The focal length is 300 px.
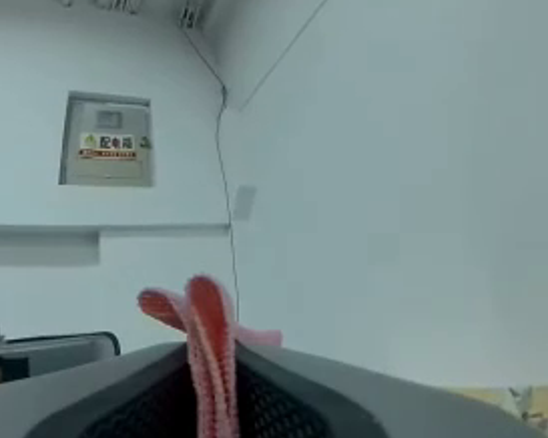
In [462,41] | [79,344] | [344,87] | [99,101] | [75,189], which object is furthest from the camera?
[99,101]

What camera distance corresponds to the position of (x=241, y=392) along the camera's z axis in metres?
0.08

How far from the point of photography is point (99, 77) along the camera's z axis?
1.39 meters

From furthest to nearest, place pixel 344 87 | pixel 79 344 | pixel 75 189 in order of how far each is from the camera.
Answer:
pixel 75 189 > pixel 344 87 > pixel 79 344

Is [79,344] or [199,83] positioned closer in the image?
[79,344]

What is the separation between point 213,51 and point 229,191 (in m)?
1.08

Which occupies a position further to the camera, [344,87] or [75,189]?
[75,189]

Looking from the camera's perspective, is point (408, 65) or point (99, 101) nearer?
point (408, 65)

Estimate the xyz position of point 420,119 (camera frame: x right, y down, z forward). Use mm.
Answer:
(431, -278, 836)

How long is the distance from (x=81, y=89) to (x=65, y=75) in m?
0.14

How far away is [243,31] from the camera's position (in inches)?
62.26

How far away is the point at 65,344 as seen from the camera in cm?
16.9

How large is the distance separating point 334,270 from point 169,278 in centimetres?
75.4

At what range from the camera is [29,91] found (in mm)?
1149

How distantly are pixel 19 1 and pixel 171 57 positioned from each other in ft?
3.65

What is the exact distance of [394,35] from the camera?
2.832 ft

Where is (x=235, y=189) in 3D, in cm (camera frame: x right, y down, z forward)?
(-19.4, -15.0, 154.7)

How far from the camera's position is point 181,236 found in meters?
1.46

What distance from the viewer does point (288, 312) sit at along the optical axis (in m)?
1.35

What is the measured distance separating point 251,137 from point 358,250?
33.30 inches

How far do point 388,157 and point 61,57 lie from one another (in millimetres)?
1731

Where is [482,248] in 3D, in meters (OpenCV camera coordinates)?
(0.523, 0.077, 0.714)

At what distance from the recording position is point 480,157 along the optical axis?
2.317ft
